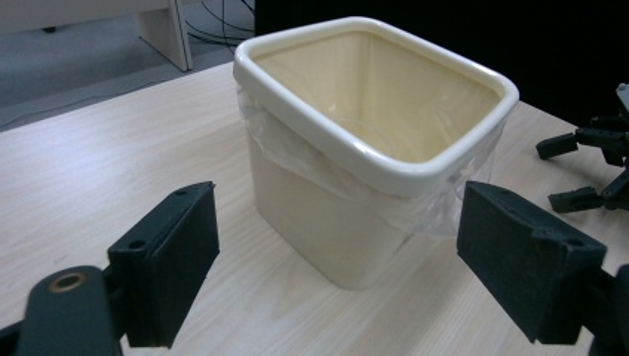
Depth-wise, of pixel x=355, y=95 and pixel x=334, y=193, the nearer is pixel x=334, y=193.
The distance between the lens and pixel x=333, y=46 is 29 centimeters.
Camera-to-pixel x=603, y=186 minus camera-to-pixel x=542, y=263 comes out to 33 centimeters.
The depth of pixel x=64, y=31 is 191 centimeters.
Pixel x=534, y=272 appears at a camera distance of 7 centimeters.
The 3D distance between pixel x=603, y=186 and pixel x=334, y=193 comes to 40 centimeters.
